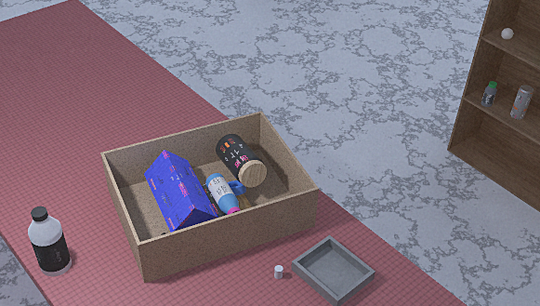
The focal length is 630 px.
Find the depth of the jar located at x=241, y=160. (in metres) No need to be exact. -> 1.4
Find the depth of the tray located at x=333, y=271. (in metres) No need to be exact. -> 1.3
Find the depth of the bottle located at x=48, y=243. (in metres) No need to be exact. -> 1.2
Find the depth of the spot at pixel x=244, y=126. (in metres) No need to be exact. -> 1.5
Find the depth of the spot at pixel x=150, y=240. (in metres) No need to be exact. -> 1.2
